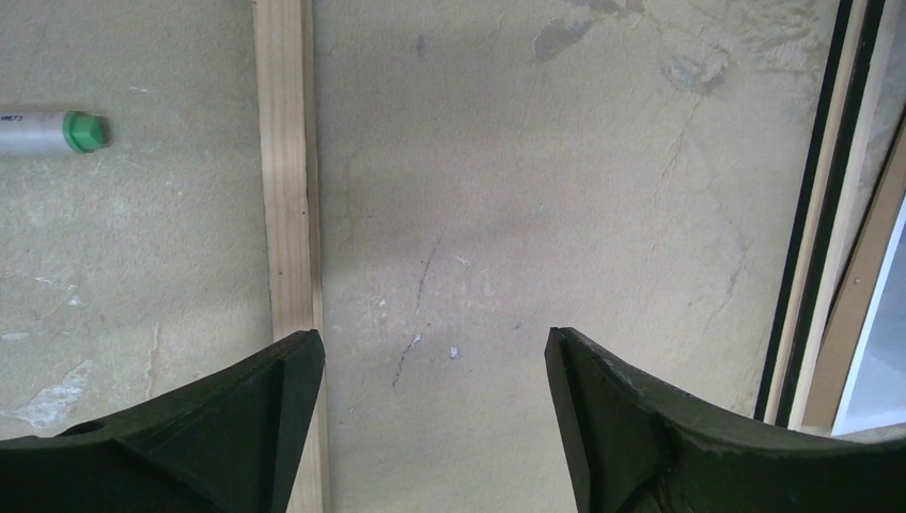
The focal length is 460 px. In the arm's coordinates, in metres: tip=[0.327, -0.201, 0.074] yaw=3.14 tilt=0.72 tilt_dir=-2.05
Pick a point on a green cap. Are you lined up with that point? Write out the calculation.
Green cap: at (83, 128)
Where the gripper would land, going straight down: (390, 291)
Offset right in the image ≈ -0.099 m
Offset up in the image ≈ 0.066 m
Image right, in the arm's axes = (cos(yaw), sin(yaw)) = (cos(3.14), sin(3.14)) = (-1.000, 0.002)
Image up, in the arm's axes = (-sin(yaw), cos(yaw)) = (-0.002, -1.000)
Move = offset right * image right + offset up * image up = -0.099 * (-1.000, 0.002) + 0.066 * (-0.002, -1.000) = (0.099, -0.066) m
New position = tip + move = (0.327, -0.201) + (0.099, -0.066) = (0.426, -0.267) m
Length of the move = sqrt(0.099^2 + (-0.066)^2) = 0.119 m
Lined up (within 0.02 m)? 0.119 >= 0.02, so no
